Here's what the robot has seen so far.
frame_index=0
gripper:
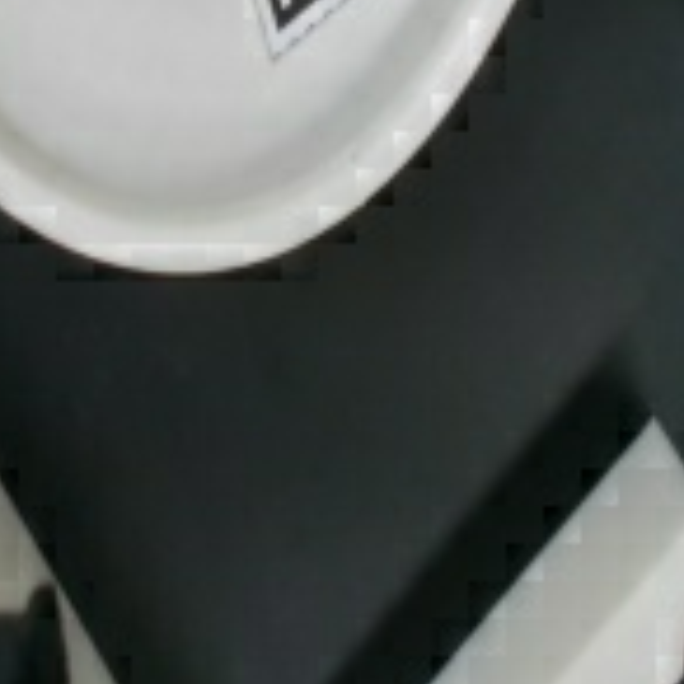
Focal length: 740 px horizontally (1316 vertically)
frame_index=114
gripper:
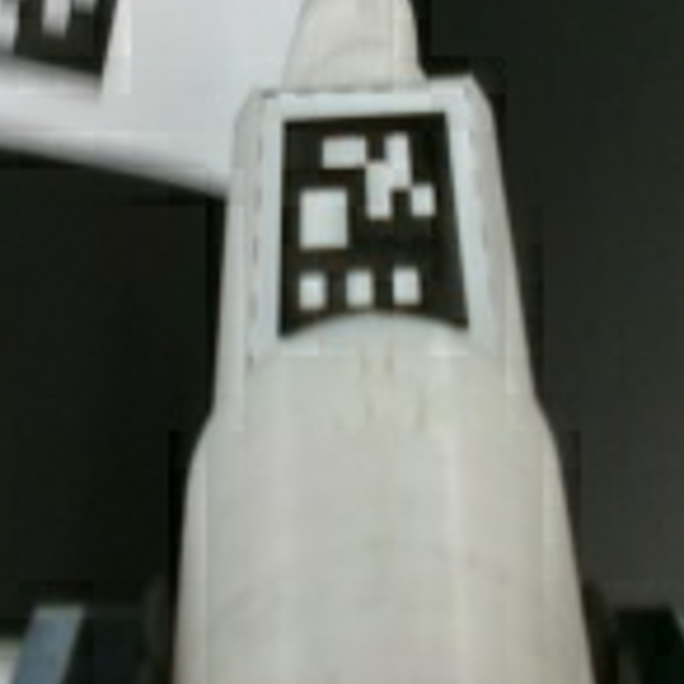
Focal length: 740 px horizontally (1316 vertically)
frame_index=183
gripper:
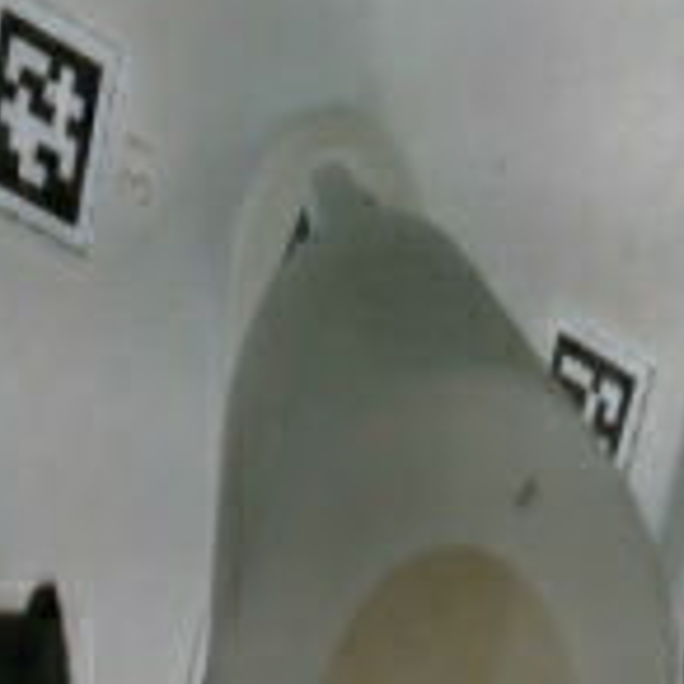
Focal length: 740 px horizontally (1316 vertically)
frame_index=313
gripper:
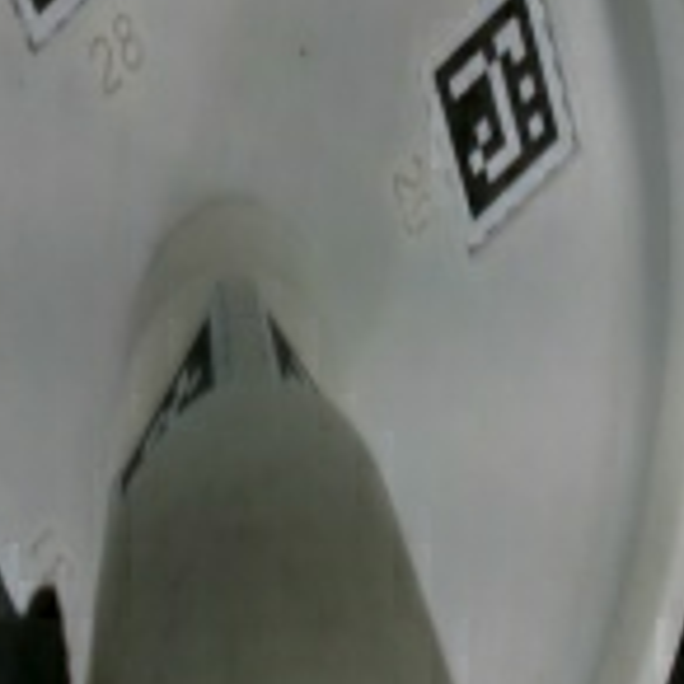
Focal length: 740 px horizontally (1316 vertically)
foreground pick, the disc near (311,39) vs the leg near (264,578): The leg
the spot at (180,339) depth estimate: 14.9 cm
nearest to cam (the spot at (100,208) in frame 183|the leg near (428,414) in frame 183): The leg near (428,414) in frame 183
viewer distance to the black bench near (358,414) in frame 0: 20.7 cm
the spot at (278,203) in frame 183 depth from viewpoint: 15.2 cm
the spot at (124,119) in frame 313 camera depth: 13.9 cm
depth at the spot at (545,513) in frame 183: 6.5 cm
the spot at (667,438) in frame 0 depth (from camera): 20.4 cm
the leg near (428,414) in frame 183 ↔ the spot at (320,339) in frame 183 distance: 1.5 cm
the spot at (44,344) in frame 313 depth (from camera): 14.5 cm
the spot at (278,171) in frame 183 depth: 15.3 cm
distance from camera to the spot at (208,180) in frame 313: 14.4 cm
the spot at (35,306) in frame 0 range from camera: 19.7 cm
